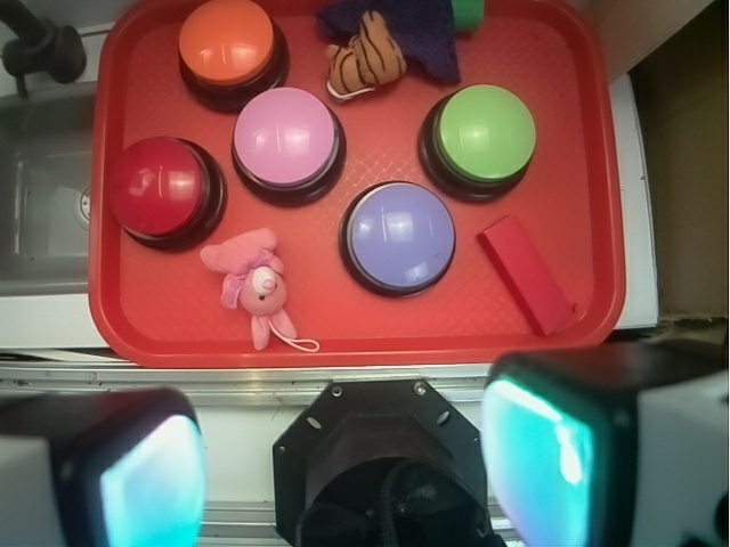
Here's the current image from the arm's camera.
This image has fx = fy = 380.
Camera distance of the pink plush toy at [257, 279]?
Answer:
Estimated at 25.3 cm.
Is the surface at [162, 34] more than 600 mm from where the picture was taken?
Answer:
No.
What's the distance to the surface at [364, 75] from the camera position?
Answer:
26.9 cm, roughly.
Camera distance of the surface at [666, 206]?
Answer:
29.0 cm or so.
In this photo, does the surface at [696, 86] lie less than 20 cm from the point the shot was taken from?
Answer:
No.
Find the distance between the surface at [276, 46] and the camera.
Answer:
I'd say 27.3 cm.
